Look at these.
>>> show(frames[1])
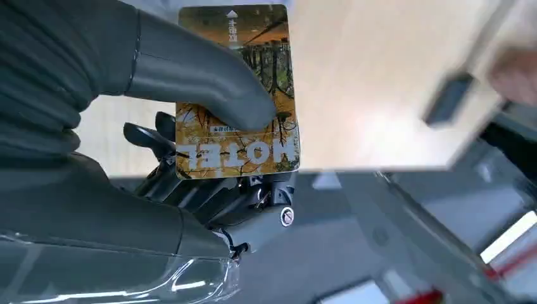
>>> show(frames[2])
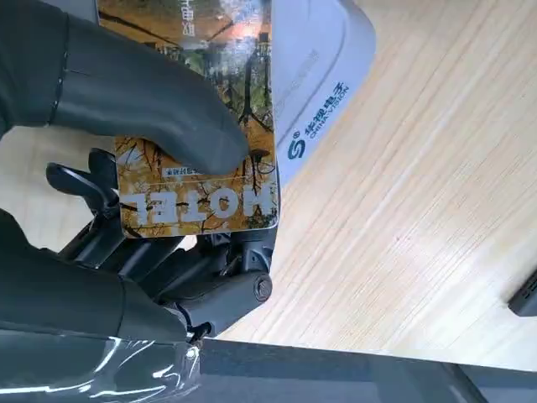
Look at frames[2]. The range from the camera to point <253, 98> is 0.119 meters.
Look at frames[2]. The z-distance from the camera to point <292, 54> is 0.147 meters.
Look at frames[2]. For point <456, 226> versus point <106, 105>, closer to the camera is point <106, 105>.
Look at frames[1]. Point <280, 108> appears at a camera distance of 0.117 meters.
